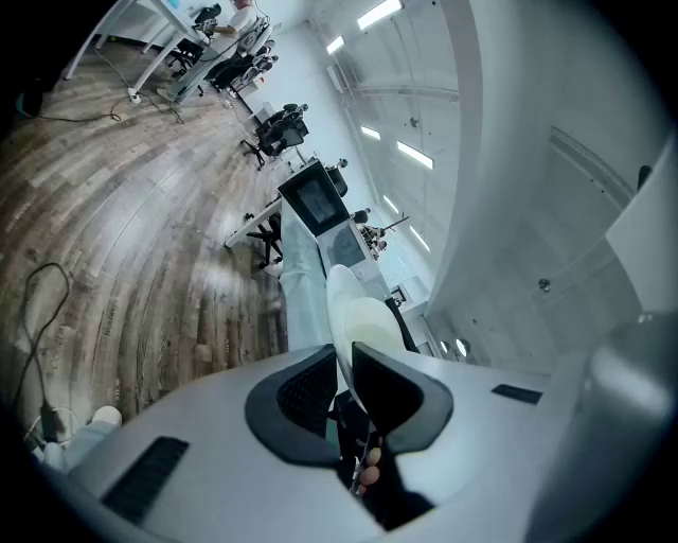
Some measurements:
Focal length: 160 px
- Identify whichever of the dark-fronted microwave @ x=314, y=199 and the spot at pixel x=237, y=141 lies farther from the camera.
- The spot at pixel x=237, y=141, by depth.
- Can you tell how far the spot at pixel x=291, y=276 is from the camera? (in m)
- About 0.611 m.
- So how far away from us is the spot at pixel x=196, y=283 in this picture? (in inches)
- It's 32.1 in away.
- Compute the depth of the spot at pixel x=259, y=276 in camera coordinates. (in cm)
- Estimated at 146.6 cm.
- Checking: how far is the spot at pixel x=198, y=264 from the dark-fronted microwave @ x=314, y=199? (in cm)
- Roughly 90.4 cm.
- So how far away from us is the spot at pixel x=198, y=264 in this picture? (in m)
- Somewhere near 0.884 m.
